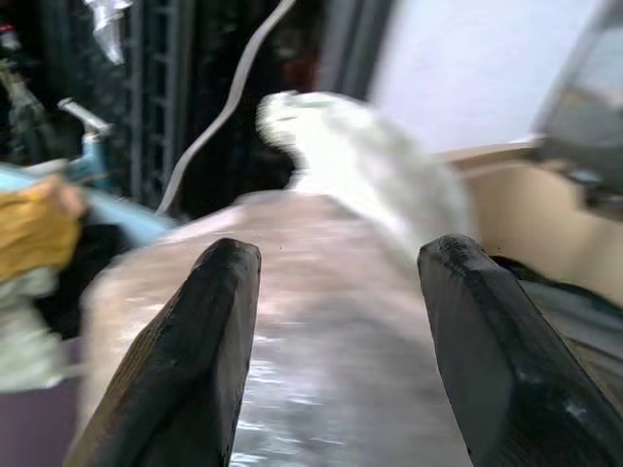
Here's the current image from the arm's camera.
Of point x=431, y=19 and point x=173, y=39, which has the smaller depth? point x=431, y=19
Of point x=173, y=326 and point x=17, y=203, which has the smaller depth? point x=173, y=326
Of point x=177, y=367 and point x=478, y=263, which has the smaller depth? point x=177, y=367
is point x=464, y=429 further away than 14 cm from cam no
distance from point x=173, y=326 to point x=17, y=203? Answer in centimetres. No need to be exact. 53 cm
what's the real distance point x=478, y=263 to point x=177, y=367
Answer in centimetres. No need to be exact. 6 cm
